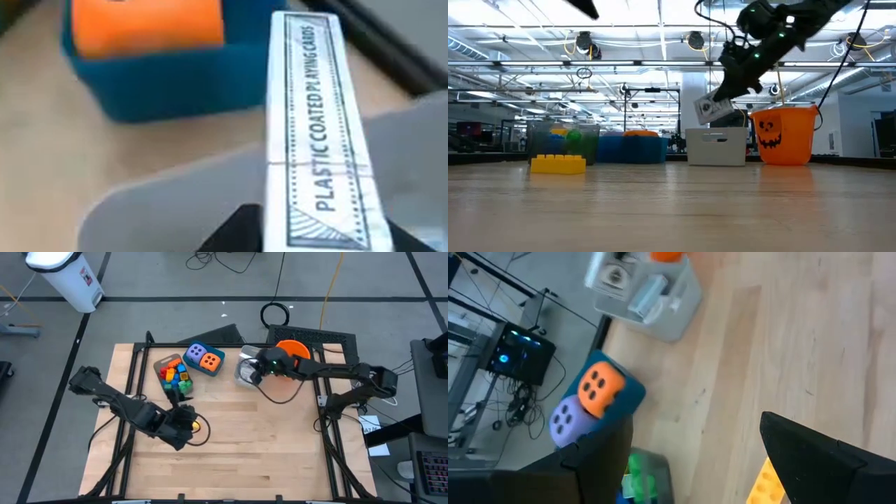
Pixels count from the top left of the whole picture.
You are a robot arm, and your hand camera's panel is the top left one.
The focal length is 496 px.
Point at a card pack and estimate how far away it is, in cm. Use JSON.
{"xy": [316, 158], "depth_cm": 8.9}
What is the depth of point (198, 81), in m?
0.283
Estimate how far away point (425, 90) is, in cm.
31.2
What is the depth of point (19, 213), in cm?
27.8
